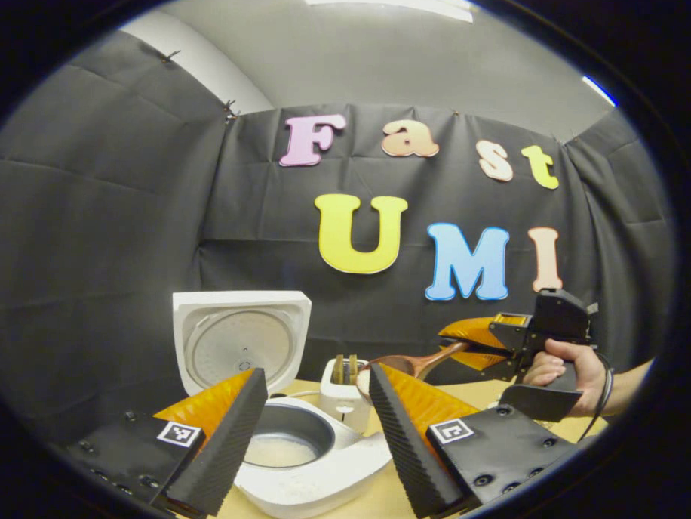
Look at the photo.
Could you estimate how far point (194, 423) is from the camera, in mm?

65 millimeters.

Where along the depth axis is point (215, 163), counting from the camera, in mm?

984 millimeters.

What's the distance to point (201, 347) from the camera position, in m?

0.32 meters.

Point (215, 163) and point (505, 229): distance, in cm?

138 centimeters.

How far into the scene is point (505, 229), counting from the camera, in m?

0.85 meters.

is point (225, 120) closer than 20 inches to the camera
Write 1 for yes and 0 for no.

0

